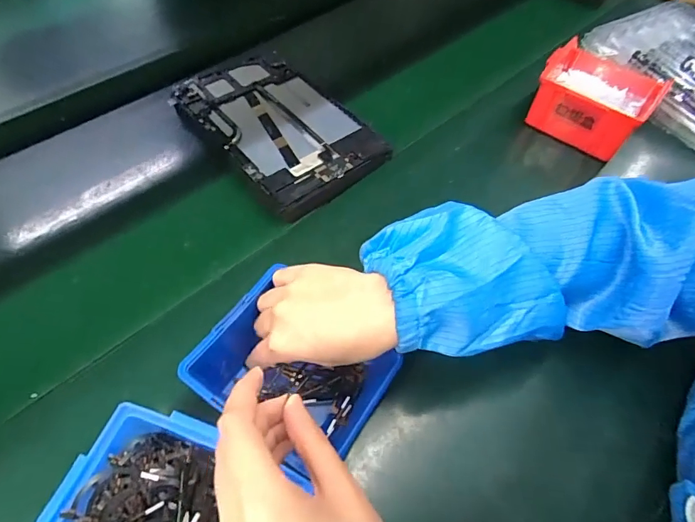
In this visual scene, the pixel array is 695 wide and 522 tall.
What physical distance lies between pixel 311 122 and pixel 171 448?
368 millimetres

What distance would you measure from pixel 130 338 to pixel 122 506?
0.533 ft

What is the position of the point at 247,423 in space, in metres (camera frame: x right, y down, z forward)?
(-0.045, 0.073, 0.193)

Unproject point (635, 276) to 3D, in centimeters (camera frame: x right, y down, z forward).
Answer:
(20.5, 1.1, 30.6)

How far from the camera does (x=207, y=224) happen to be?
1.441ft

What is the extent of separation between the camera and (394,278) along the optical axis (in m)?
0.275

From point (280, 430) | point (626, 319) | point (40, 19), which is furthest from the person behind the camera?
point (40, 19)

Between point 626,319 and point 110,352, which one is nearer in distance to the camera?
point 626,319

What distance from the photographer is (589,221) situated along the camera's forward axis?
31.8 cm

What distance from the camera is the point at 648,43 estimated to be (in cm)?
60.0

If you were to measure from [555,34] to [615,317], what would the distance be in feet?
1.844

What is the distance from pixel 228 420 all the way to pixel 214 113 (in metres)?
0.420

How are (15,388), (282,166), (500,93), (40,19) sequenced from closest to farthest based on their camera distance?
(15,388) → (282,166) → (500,93) → (40,19)

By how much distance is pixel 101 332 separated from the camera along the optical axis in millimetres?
382

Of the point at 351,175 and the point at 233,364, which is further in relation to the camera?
the point at 351,175

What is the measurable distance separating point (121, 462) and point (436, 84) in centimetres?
56.8

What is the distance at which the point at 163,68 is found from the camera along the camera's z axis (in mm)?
587

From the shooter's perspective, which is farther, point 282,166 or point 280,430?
point 282,166

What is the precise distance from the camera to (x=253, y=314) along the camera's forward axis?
33.2cm

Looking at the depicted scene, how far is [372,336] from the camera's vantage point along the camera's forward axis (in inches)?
11.07

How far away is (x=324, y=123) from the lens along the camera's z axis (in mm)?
502

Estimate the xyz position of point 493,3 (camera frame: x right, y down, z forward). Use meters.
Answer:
(0.245, -0.431, 0.721)

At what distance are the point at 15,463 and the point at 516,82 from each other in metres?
0.706
